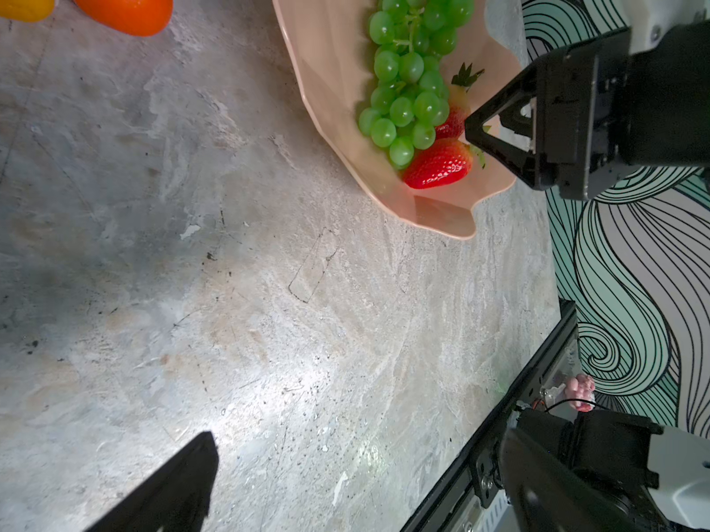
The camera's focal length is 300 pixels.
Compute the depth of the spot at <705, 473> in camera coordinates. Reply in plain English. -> The depth of the spot at <705, 473> is 23.6 cm.
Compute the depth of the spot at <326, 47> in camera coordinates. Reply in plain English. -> The depth of the spot at <326, 47> is 21.6 cm.
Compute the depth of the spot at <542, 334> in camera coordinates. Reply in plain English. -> The depth of the spot at <542, 334> is 47.2 cm.
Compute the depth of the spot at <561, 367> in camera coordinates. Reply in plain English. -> The depth of the spot at <561, 367> is 50.2 cm.
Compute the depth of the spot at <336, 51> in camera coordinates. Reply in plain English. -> The depth of the spot at <336, 51> is 22.6 cm.
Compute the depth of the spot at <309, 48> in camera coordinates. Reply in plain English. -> The depth of the spot at <309, 48> is 19.6 cm.
